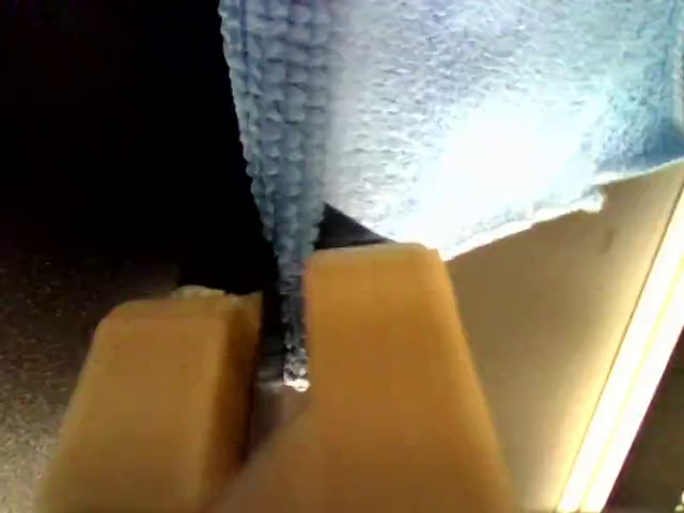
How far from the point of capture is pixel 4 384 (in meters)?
0.126
